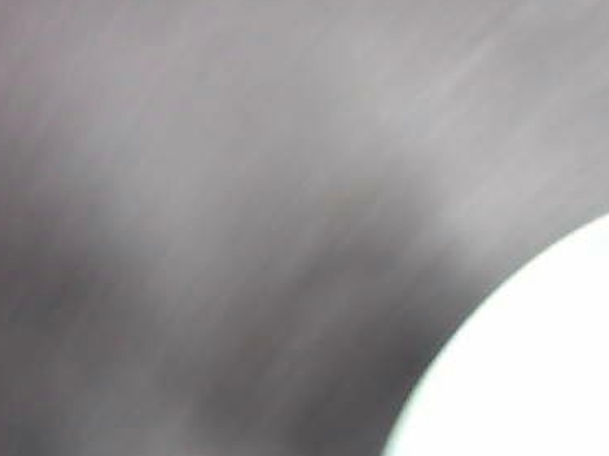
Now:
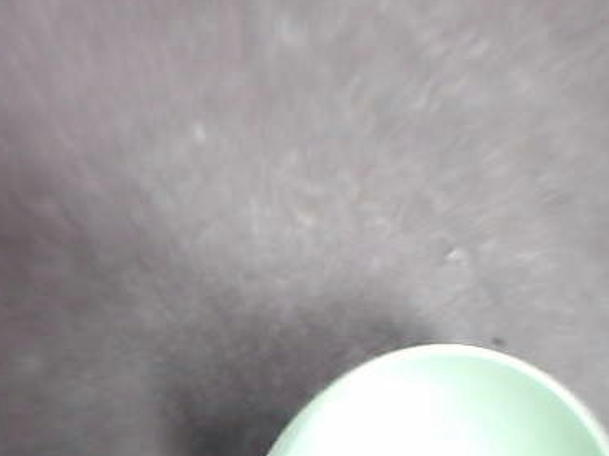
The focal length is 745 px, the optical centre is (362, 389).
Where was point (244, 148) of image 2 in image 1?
[450, 133]
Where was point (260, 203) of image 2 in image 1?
[462, 182]
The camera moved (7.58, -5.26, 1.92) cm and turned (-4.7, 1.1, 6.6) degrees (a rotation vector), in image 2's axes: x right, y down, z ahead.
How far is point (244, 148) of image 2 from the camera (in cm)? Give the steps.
Match in image 1: (450, 133)
Lens distortion: small
With the camera's turn undone = (450, 133) rotated by (4.7, -1.1, -6.6) degrees = (404, 55)
Parallax in x = 404 - 244 = 160 px
Pixels from centre = 404 - 362 = 42 px
Depth = (focal length * move right - pixels from centre * move ahead) / parallax = (745 * 7.58 - 42 * 1.92) / 160 = (5647.1 - 80.64) / 160 = 5566.46 / 160 = 34.8 cm
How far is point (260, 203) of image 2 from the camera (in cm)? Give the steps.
Match in image 1: (462, 182)
Lens distortion: small
With the camera's turn undone = (462, 182) rotated by (4.7, -1.1, -6.6) degrees = (421, 105)
Parallax in x = 421 - 260 = 161 px
Pixels from centre = 421 - 362 = 59 px
Depth = (focal length * move right - pixels from centre * move ahead) / parallax = (745 * 7.58 - 59 * 1.92) / 161 = (5647.1 - 113.28) / 161 = 5533.82 / 161 = 34.4 cm
